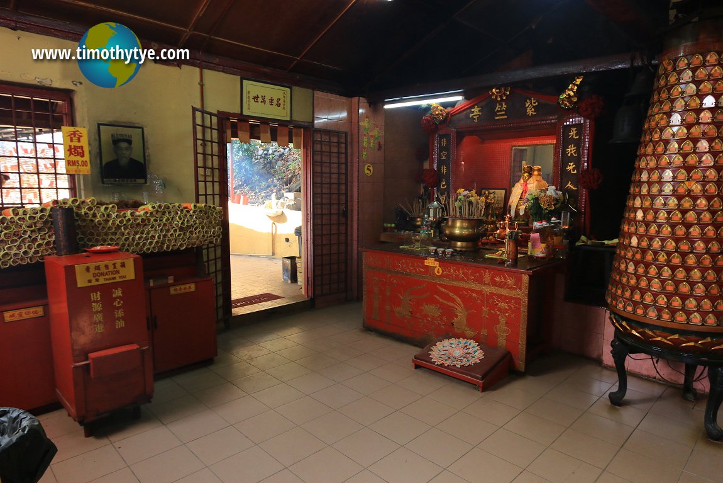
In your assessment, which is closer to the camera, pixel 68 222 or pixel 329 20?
pixel 68 222

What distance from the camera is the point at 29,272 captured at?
3.18m

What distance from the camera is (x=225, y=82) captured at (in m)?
4.92

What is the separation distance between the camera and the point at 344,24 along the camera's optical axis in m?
4.82

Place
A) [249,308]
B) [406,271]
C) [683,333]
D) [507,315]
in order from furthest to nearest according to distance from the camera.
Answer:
[249,308] → [406,271] → [507,315] → [683,333]

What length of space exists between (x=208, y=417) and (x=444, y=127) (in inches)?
193

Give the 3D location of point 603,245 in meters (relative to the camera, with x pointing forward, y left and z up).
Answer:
(4.24, -2.42, -0.04)

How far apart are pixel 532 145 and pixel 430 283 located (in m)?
2.90

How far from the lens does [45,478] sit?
2443 mm

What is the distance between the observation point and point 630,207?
308cm

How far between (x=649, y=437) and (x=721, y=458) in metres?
0.37

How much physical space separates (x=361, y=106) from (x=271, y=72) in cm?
146

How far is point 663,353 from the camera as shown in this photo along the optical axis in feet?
9.49

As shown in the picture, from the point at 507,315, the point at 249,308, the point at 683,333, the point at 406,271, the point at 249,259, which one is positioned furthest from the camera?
the point at 249,259

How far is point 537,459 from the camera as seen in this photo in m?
2.64

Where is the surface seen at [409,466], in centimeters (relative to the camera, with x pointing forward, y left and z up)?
(257, -29, -136)

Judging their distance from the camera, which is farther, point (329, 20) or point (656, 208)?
point (329, 20)

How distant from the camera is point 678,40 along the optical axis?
9.16ft

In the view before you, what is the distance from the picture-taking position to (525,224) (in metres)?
5.34

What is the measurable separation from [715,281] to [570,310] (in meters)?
1.63

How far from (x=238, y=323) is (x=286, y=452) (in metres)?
2.80

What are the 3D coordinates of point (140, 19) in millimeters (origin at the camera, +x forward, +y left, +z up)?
(3949, 2059, 2068)

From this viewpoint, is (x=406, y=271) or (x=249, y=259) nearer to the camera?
(x=406, y=271)
